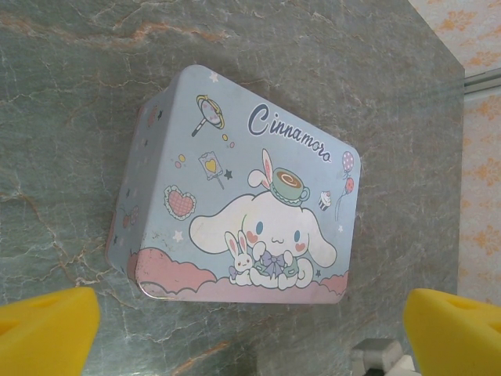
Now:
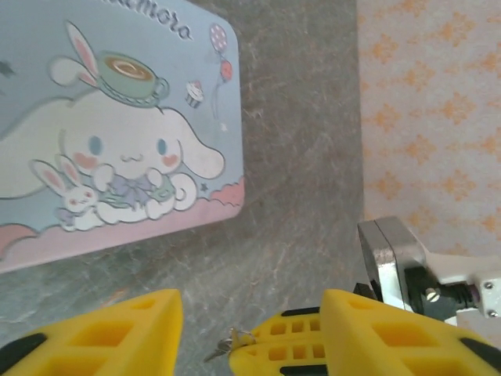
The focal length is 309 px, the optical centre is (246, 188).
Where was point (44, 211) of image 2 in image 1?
[223, 265]
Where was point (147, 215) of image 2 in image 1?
[277, 285]
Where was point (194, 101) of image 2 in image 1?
[324, 205]
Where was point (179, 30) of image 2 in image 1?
[323, 155]
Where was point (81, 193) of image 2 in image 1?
[244, 259]
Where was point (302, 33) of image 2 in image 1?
[407, 151]
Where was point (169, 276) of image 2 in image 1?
[261, 344]
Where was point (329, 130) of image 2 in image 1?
[423, 241]
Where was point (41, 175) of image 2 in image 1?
[227, 242]
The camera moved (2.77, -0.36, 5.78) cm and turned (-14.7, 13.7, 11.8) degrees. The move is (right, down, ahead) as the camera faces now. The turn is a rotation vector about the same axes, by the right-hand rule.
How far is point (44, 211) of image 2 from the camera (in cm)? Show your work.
Match in image 1: (223, 265)
Lens distortion: small
With the camera's turn undone = (223, 265) rotated by (14.7, -13.7, -11.8) degrees = (157, 197)
Shift in x = 157 - 44 = 113 px
Pixels from centre = 157 - 246 = -89 px
Depth = (focal length · move right - pixels from centre · move ahead) / shift = (309 · 2.77 - (-89) · 5.78) / 113 = (855.93 - (-514.42)) / 113 = 1370.35 / 113 = 12.1 cm
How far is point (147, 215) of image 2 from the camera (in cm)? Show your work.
Match in image 1: (277, 285)
Lens distortion: small
With the camera's turn undone = (277, 285) rotated by (14.7, -13.7, -11.8) degrees = (214, 202)
Shift in x = 214 - 147 = 67 px
Pixels from centre = 214 - 246 = -32 px
Depth = (focal length · move right - pixels from centre · move ahead) / shift = (309 · 2.77 - (-32) · 5.78) / 67 = (855.93 - (-184.96)) / 67 = 1040.89 / 67 = 15.5 cm
